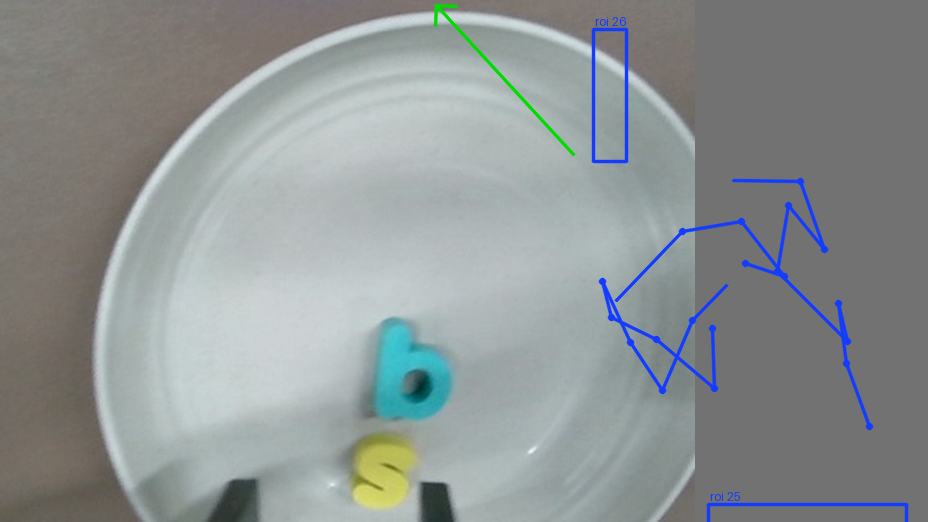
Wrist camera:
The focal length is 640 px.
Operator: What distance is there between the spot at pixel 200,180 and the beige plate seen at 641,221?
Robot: I get 138 millimetres.
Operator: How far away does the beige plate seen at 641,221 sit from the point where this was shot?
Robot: The camera is 200 millimetres from the beige plate seen at 641,221.
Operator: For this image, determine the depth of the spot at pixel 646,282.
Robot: Looks like 207 millimetres.
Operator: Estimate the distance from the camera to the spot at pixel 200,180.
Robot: Estimated at 177 millimetres.
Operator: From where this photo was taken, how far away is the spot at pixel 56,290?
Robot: I'd estimate 192 millimetres.
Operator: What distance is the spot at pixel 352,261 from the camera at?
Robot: About 198 millimetres from the camera.
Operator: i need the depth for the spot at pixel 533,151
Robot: Its depth is about 196 millimetres.
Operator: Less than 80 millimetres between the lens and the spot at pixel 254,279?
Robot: No
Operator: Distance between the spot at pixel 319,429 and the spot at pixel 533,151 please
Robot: That's roughly 113 millimetres.
